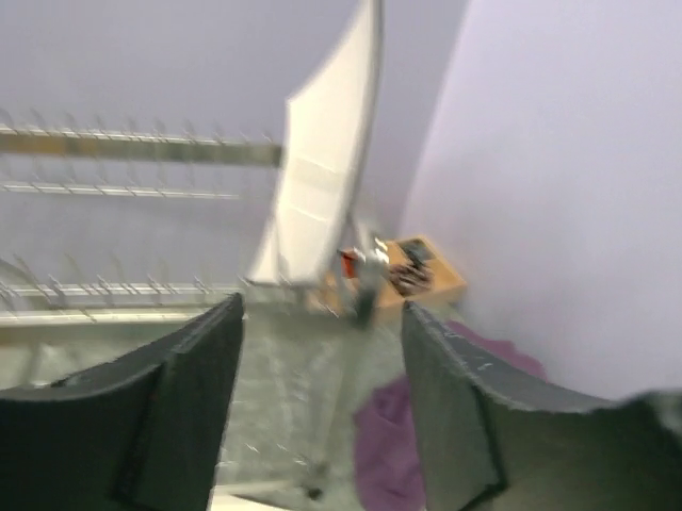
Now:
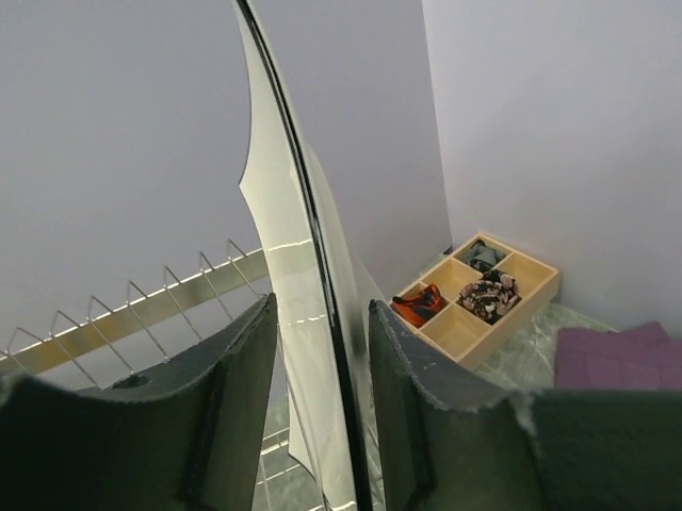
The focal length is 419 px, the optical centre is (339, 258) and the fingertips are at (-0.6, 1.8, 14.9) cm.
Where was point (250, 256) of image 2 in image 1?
[273, 145]
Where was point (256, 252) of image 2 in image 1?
[278, 144]
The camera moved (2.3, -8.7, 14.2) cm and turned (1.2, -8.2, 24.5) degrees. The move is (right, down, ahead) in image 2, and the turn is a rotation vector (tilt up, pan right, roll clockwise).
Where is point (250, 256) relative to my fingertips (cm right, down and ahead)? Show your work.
Same point in image 1: (273, 145)
Lens distortion: small
Without the rotation = (273, 145) rotated by (-1.2, 8.2, -24.5) degrees = (294, 180)
Disparity in y = 180 - 256 = -76 px
Pixels from centre = 180 - 258 = -78 px
Depth = (focal length · move down - pixels from centre · move ahead) / disparity = (419 · (-8.7) - (-78) · 14.2) / (-76) = (-3645.3 - (-1107.6)) / (-76) = -2537.7 / (-76) = 33.4 cm
Right of the camera = (x - centre x) · depth / focal length = (250 - 339) · 33.4 / 419 = -7.1 cm
Down from the camera = (y - centre y) · depth / focal length = (256 - 258) · 33.4 / 419 = -0.2 cm
Offset = (right, down, depth) - fingertips = (-7.1, -0.2, 33.4) - (-0.6, 1.8, 14.9) = (-6.5, -2.0, 18.5) cm
Between the fingers? no
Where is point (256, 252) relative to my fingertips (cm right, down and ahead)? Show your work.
Same point in image 1: (278, 144)
Lens distortion: small
Without the rotation = (278, 144) rotated by (-1.2, 8.2, -24.5) degrees = (298, 177)
Disparity in y = 177 - 252 = -75 px
Pixels from centre = 177 - 258 = -81 px
Depth = (focal length · move down - pixels from centre · move ahead) / disparity = (419 · (-8.7) - (-81) · 14.2) / (-75) = (-3645.3 - (-1150.2)) / (-75) = -2495.1 / (-75) = 33.3 cm
Right of the camera = (x - centre x) · depth / focal length = (256 - 339) · 33.3 / 419 = -6.6 cm
Down from the camera = (y - centre y) · depth / focal length = (252 - 258) · 33.3 / 419 = -0.5 cm
Offset = (right, down, depth) - fingertips = (-6.6, -0.5, 33.3) - (-0.6, 1.8, 14.9) = (-6.0, -2.3, 18.4) cm
Between the fingers? no
